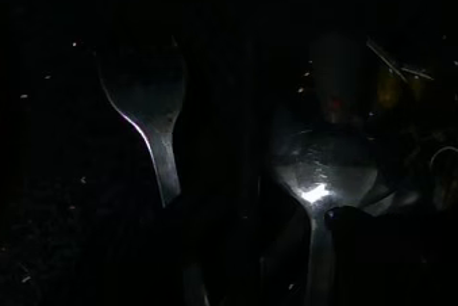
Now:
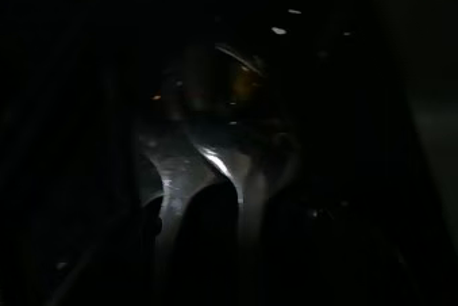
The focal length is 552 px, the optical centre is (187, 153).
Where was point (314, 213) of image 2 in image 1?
on the gripper
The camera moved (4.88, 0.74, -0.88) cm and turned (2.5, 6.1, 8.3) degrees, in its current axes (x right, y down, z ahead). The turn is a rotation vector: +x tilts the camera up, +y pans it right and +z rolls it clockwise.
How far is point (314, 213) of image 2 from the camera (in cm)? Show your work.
Match in image 1: it moves with the camera, so can't triangulate
Depth by eye ~ 10.6 cm
